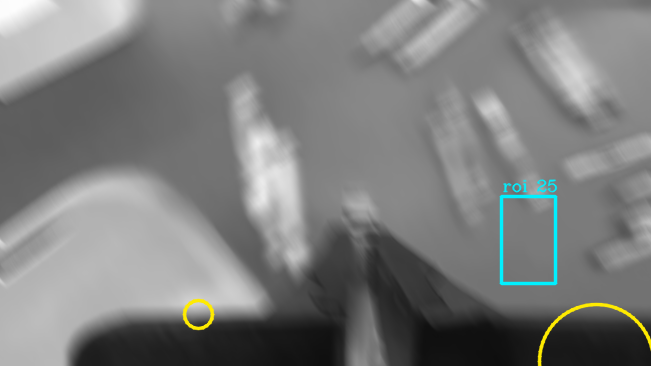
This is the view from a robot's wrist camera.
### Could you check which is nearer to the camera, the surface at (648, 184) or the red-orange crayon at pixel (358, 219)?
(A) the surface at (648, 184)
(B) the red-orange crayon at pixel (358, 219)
(B) the red-orange crayon at pixel (358, 219)

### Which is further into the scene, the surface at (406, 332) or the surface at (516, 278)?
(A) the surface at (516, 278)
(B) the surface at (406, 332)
(A) the surface at (516, 278)

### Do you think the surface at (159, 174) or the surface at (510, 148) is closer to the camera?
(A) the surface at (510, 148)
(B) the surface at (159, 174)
(B) the surface at (159, 174)

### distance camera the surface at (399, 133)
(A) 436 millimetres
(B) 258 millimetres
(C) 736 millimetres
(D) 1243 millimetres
(B) 258 millimetres

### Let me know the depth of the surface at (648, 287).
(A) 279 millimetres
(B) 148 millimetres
(A) 279 millimetres

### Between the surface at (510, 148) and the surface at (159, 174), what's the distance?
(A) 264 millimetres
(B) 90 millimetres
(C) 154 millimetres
(A) 264 millimetres

